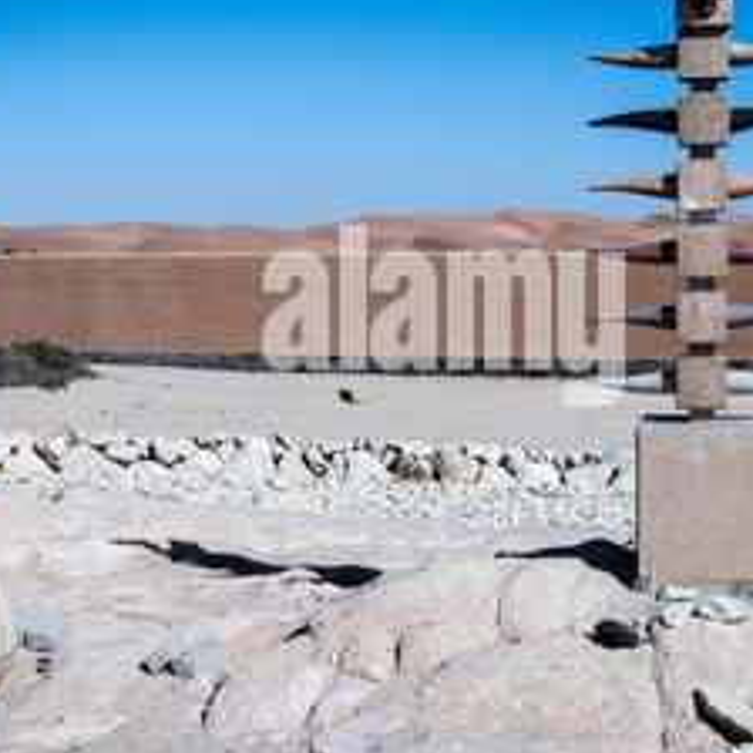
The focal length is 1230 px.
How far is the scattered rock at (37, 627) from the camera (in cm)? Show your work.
Edge pixels: (17, 628), (63, 628)
Actual size ≈ 20.7 cm
Size in the image = 63 - 17 = 46 px
Distance = focal length × actual size / size in the image = 1230 × 20.7 / 46 = 553.5 cm
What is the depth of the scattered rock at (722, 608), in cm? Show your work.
Edge pixels: (699, 604), (750, 616)
Actual size ≈ 21.2 cm
Size in the image = √((750 - 699)² + (616 - 604)²) = 52 px
Distance = focal length × actual size / size in the image = 1230 × 21.2 / 52 = 501.5 cm
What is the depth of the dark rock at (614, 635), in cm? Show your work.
Edge pixels: (592, 631), (644, 640)
Actual size ≈ 20.7 cm
Size in the image = √((644 - 592)² + (640 - 631)²) = 53 px
Distance = focal length × actual size / size in the image = 1230 × 20.7 / 53 = 480.4 cm
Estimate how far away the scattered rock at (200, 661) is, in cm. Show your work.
Edge pixels: (170, 665), (229, 658)
Actual size ≈ 24.9 cm
Size in the image = √((229 - 170)² + (665 - 658)²) = 59 px
Distance = focal length × actual size / size in the image = 1230 × 24.9 / 59 = 519.1 cm
